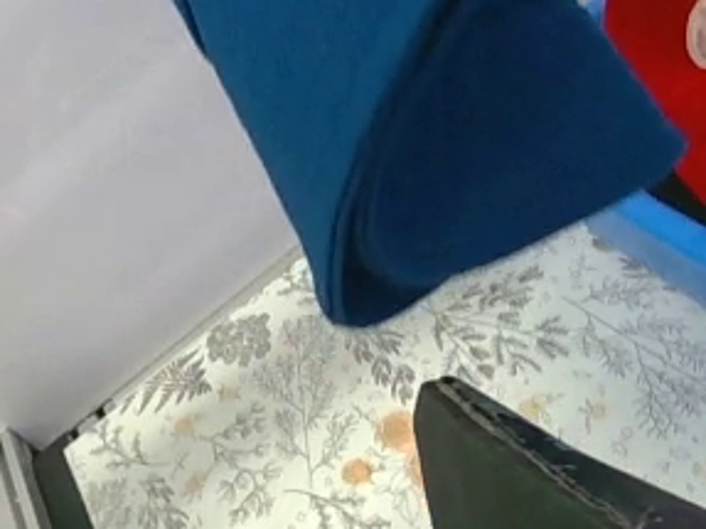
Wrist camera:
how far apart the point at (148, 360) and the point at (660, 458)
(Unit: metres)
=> 0.467
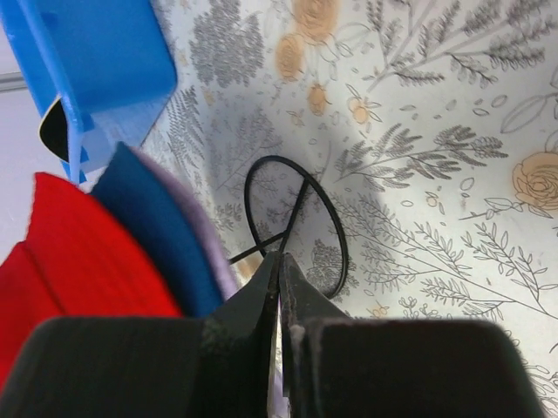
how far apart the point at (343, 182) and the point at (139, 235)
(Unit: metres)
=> 0.139
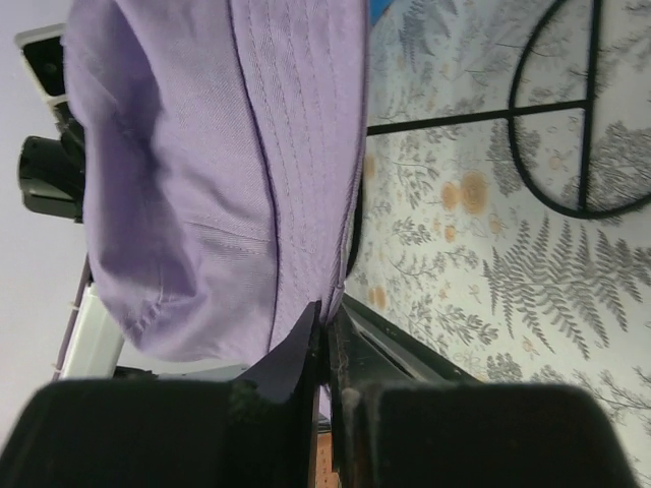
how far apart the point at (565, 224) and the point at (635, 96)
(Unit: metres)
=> 0.085
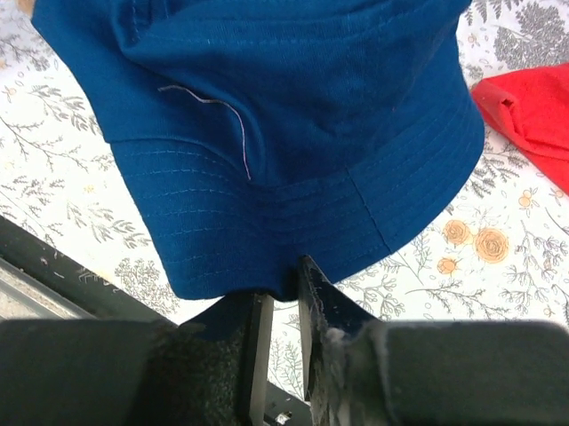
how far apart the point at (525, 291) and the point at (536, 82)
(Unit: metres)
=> 0.232
